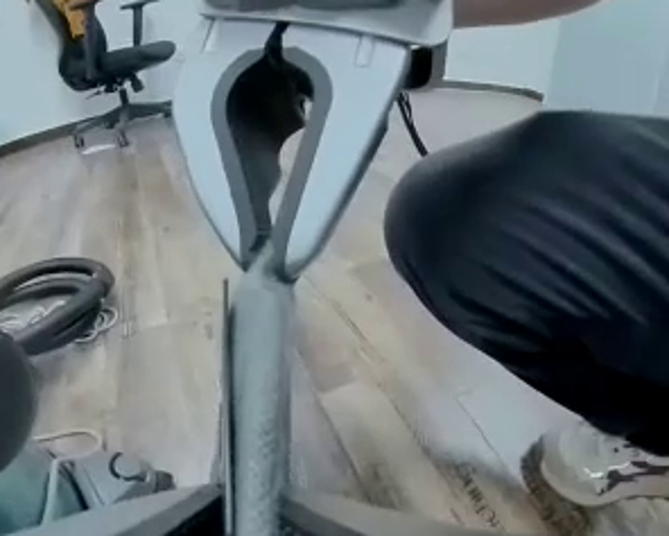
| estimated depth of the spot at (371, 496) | 39.4 cm |
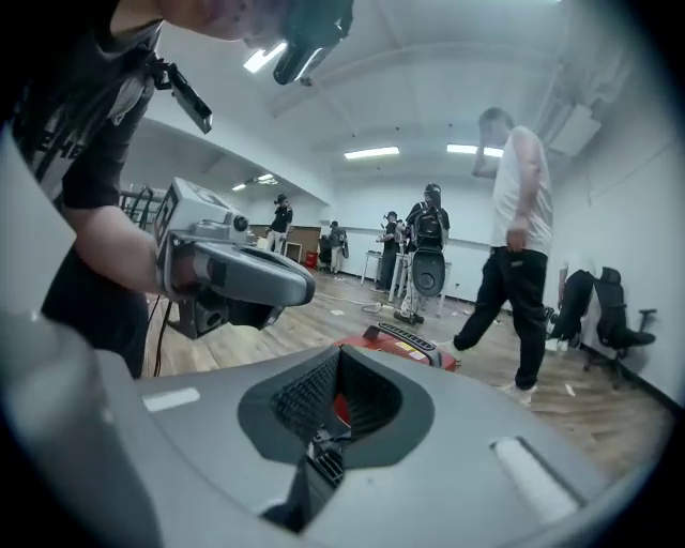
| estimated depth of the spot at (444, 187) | 354.8 cm |
